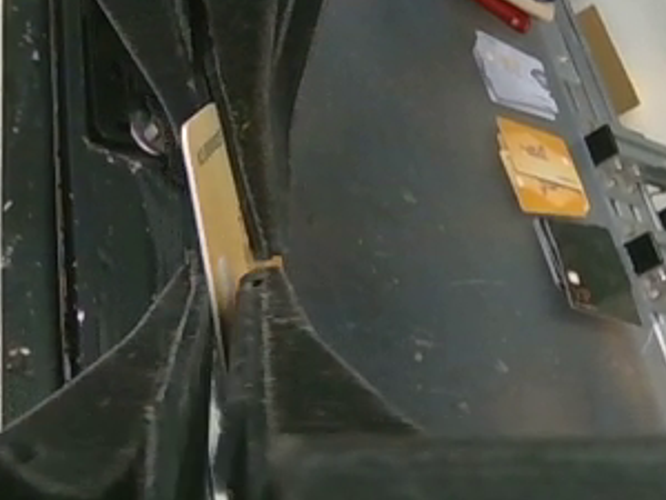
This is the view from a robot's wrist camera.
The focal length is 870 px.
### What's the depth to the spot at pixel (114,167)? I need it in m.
0.445 m.

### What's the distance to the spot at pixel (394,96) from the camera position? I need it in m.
0.642 m.

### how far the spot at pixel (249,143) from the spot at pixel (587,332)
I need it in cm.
55.0 cm.

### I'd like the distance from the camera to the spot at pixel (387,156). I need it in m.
0.602 m.

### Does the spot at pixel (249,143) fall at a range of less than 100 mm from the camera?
No.

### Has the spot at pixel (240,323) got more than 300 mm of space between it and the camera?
No.

